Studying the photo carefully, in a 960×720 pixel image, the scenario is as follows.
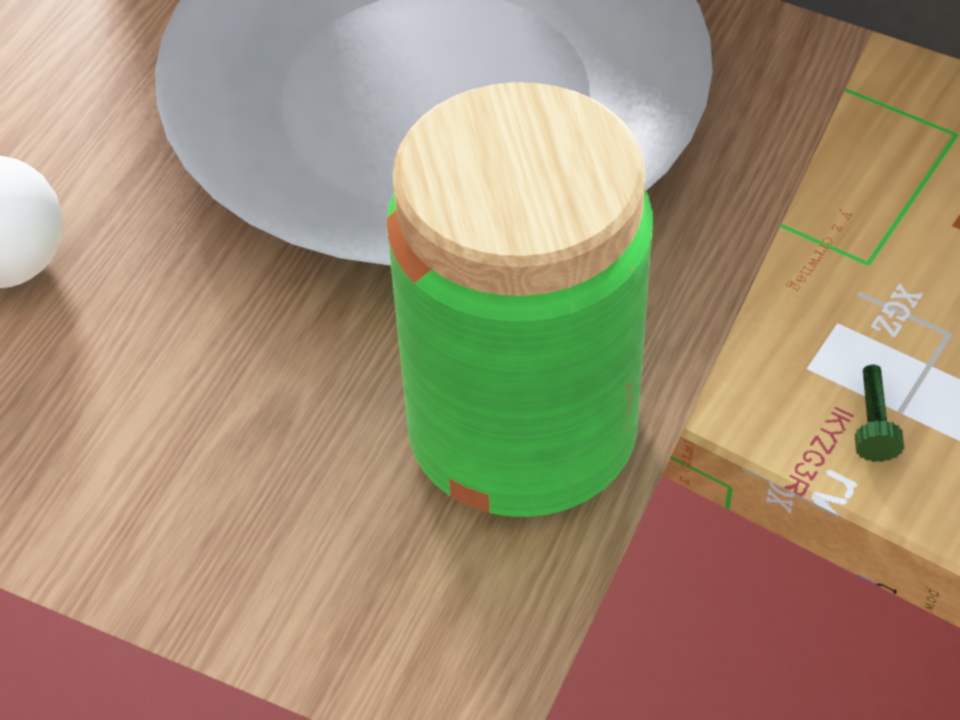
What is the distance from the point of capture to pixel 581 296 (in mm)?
453

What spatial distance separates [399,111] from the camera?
63.0 cm

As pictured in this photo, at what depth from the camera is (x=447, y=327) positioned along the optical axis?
1.517 ft

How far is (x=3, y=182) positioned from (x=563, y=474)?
0.202 m

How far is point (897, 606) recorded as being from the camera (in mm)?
1190

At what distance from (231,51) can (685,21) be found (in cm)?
16.2

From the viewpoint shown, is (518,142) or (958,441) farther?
(958,441)

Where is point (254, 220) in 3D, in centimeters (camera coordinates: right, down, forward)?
(-7.3, -4.5, 57.5)

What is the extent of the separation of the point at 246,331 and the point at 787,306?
0.574 ft

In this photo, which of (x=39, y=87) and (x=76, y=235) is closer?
(x=76, y=235)

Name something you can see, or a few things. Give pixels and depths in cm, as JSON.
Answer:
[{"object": "plate", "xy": [370, 69], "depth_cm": 64.4}]

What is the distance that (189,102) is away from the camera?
615 millimetres

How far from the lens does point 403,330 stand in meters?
0.488

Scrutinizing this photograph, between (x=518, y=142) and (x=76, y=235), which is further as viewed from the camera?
(x=76, y=235)

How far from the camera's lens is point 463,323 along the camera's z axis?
17.99 inches

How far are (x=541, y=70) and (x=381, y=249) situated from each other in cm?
11.2

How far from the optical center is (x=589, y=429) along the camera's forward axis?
0.498 m

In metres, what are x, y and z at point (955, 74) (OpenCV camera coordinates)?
(0.170, -0.102, 0.640)
